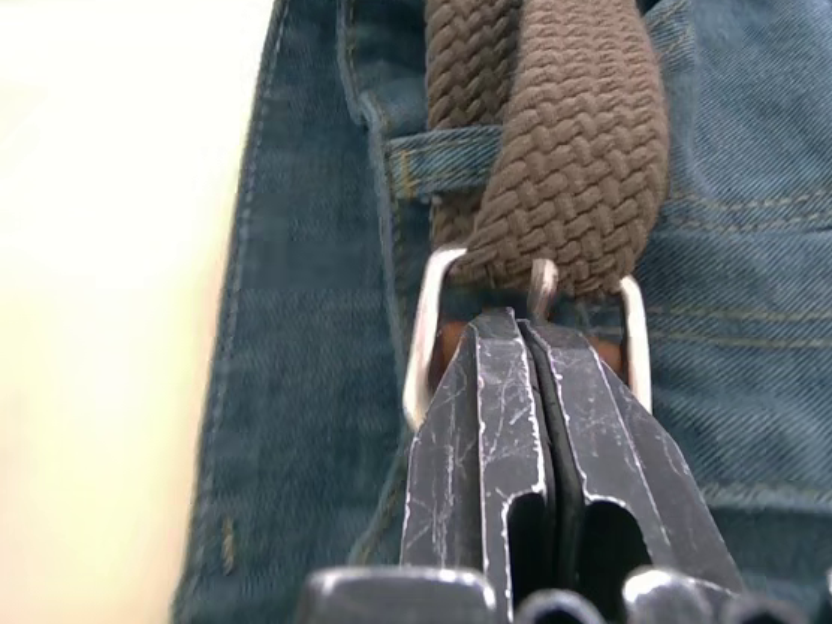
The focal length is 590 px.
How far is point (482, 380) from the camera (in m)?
0.070
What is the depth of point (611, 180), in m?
0.098
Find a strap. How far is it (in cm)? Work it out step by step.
Pixel: (536, 39)
Opposite edges: (428, 102), (663, 97)
Size in the image = sqrt((663 - 428)^2 + (102 - 97)^2) = 235 px
Real size: about 4.4 cm
Distance from the camera = focal length * real size / size in the image = 590 * 4.4 / 235 = 11.0 cm
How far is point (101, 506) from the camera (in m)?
0.113
